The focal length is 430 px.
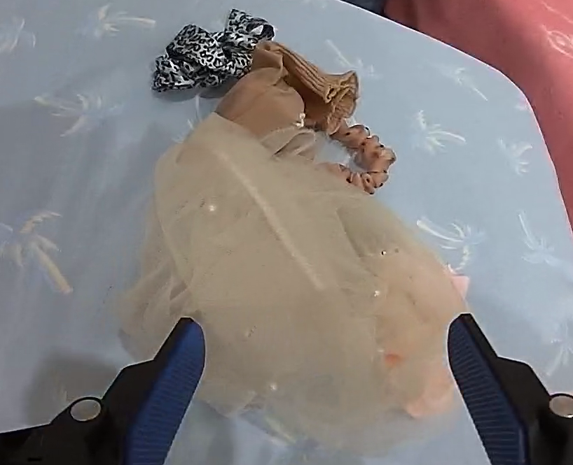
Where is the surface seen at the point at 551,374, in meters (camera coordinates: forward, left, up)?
(0.248, -0.182, -0.103)

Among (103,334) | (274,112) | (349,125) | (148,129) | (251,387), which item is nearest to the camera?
(251,387)

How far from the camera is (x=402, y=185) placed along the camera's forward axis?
277 mm

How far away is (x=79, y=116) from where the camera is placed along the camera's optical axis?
0.738 ft

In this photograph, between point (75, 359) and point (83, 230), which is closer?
point (75, 359)

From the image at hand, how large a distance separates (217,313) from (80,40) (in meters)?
0.218

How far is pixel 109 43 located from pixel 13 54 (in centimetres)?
7.0

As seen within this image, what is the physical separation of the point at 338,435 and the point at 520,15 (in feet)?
1.654

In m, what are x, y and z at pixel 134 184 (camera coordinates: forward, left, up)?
(0.219, 0.081, 0.024)

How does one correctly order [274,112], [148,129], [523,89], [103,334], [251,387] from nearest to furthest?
1. [251,387]
2. [103,334]
3. [274,112]
4. [148,129]
5. [523,89]

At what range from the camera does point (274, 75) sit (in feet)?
0.721

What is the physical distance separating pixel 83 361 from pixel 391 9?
70.1 cm

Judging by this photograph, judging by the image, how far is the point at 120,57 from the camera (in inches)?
9.90

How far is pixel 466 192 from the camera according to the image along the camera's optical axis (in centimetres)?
29.4

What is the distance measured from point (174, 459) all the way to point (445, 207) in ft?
0.751

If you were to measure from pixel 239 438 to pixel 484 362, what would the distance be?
13.2cm

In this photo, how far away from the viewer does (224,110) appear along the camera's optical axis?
8.38 inches

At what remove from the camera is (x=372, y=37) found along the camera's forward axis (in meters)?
0.341

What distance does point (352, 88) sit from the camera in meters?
0.229

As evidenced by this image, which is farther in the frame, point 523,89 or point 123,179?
point 523,89

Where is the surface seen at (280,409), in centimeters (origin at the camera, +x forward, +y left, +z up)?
(19.1, 0.4, -8.3)

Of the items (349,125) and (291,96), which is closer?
(291,96)

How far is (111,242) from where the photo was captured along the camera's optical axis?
0.202 meters
